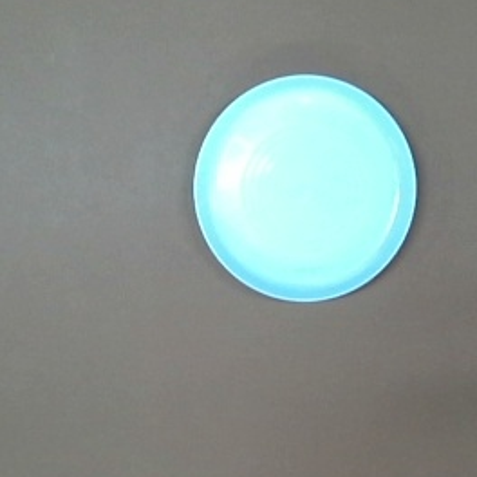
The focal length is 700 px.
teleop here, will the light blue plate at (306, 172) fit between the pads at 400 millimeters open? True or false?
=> True.
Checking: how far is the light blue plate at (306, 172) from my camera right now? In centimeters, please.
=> 59.0 centimeters.
